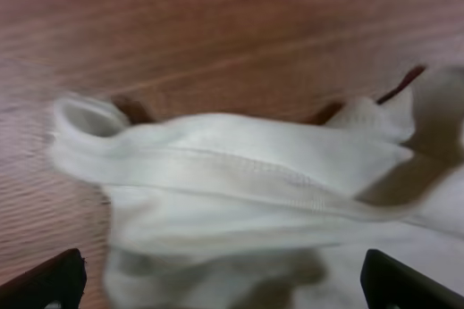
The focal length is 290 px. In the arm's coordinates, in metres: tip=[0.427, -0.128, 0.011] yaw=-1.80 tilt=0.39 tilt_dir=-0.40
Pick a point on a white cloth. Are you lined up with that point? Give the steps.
White cloth: pixel (240, 191)
Going straight down, the gripper lands at: (220, 245)
Offset right in the picture ≈ 0.006 m
Offset up in the picture ≈ 0.021 m
Picture right, in the arm's axes = (cos(yaw), sin(yaw)) = (cos(-1.80), sin(-1.80)) = (-0.227, -0.974)
Picture up, in the arm's axes = (-sin(yaw), cos(yaw)) = (0.974, -0.227)
Move = offset right × picture right + offset up × picture up = 0.006 × (-0.227, -0.974) + 0.021 × (0.974, -0.227) = (0.019, -0.011) m
Goal = tip + move = (0.427, -0.128) + (0.019, -0.011) = (0.446, -0.139) m
Length of the move = √(0.019² + (-0.011)²) = 0.022 m
Lined up (within 0.02 m)? 0.022 ≥ 0.02, so no
